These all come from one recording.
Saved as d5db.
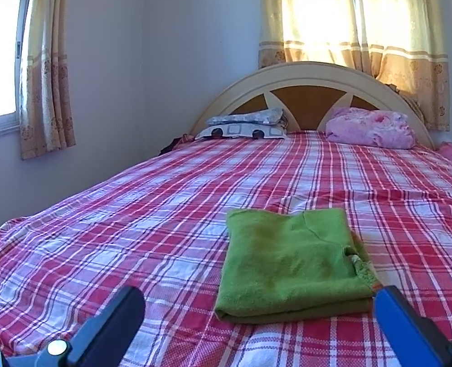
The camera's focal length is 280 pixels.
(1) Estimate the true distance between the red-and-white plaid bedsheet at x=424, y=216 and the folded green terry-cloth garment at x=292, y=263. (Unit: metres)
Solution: 0.43
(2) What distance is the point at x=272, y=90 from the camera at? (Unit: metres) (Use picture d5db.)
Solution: 1.99
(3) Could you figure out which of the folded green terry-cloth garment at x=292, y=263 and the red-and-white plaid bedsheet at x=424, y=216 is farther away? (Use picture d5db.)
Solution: red-and-white plaid bedsheet
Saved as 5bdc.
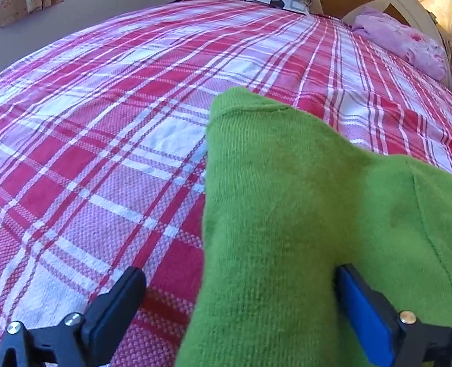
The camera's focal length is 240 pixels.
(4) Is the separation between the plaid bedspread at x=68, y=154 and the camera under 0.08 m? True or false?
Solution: False.
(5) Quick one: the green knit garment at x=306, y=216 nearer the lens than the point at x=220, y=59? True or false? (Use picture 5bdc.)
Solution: True.
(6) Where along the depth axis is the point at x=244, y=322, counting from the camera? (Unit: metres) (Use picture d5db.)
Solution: 0.30
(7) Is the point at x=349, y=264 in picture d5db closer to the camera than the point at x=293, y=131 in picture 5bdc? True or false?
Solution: False.
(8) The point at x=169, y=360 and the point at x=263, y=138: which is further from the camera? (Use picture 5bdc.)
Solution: point at x=263, y=138
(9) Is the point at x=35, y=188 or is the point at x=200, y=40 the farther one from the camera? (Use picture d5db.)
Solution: point at x=200, y=40
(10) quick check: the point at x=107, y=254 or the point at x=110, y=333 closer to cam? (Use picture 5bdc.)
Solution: point at x=110, y=333
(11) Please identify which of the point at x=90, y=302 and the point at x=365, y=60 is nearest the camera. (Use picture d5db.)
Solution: point at x=90, y=302
